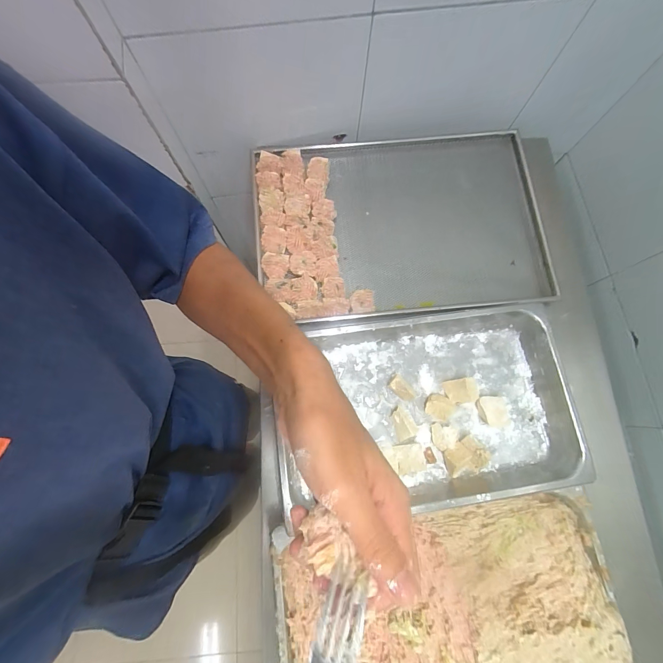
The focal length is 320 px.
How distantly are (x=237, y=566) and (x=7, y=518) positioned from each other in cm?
176.0

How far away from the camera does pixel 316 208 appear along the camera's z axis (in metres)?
0.674

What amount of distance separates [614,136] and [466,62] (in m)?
0.537

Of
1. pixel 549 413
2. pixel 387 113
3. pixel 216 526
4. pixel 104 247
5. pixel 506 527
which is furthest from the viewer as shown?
pixel 387 113

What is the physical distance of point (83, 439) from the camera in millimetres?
229

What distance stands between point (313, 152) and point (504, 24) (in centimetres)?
42.9

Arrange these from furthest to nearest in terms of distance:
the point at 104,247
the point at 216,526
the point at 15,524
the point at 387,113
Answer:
the point at 387,113, the point at 216,526, the point at 104,247, the point at 15,524

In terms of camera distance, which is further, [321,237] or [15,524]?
[321,237]

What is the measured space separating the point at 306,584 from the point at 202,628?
1.328 m

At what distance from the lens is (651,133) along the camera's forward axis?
86.0 cm

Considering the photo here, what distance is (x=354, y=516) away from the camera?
0.567 feet

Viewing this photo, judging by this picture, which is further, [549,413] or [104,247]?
[549,413]

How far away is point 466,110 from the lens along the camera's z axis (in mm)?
828

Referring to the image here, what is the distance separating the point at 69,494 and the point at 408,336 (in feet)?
1.757

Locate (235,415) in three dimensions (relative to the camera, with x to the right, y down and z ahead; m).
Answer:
(-0.161, 0.141, 0.537)

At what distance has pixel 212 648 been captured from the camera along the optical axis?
51.56 inches

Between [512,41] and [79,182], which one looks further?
[512,41]

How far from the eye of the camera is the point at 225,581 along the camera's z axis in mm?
1523

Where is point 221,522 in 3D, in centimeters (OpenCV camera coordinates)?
(-20.2, 35.2, 58.9)

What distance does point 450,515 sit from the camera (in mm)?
541

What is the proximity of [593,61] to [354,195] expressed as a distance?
0.603 meters

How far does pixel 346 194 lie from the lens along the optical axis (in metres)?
0.721

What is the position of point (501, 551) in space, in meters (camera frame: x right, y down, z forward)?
(0.263, 0.341, 0.494)
